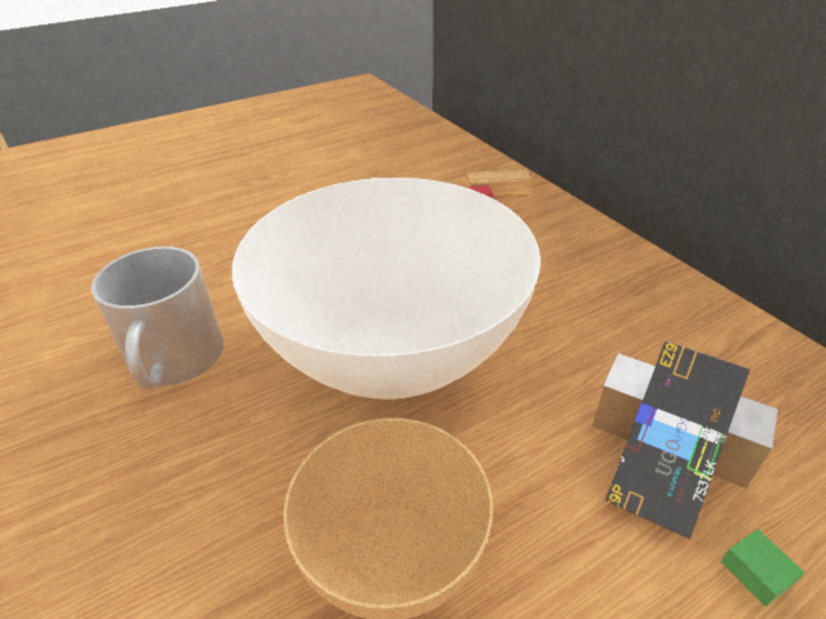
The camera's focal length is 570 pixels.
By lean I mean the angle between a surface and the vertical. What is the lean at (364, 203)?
16 degrees

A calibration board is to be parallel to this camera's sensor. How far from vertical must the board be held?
40 degrees

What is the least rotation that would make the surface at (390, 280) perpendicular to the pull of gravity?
50 degrees

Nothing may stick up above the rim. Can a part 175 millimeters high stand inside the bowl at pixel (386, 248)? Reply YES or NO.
NO

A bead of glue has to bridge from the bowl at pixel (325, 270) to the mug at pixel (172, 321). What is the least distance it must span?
44 millimeters

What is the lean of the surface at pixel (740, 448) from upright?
0 degrees

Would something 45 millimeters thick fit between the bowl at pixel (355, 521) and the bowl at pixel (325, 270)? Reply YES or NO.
NO

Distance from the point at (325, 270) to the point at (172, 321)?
153 millimeters

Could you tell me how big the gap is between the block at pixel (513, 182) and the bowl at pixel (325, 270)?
201 millimeters

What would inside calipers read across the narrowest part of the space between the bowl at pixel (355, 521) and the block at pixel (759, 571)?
161 millimeters

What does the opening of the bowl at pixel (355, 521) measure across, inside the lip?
126 millimeters

